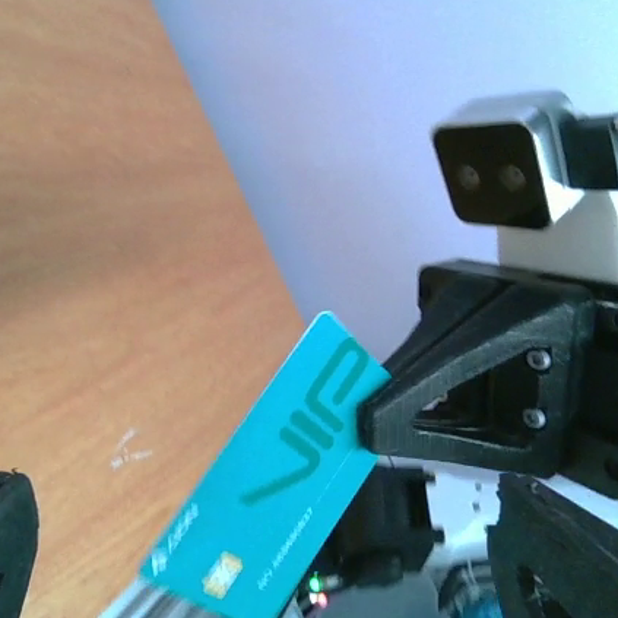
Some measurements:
How long is the teal card near (238, 548), as best you can tell? Round it. 8 centimeters
Depth reading at the teal card near (238, 548)? Round it. 16 centimeters
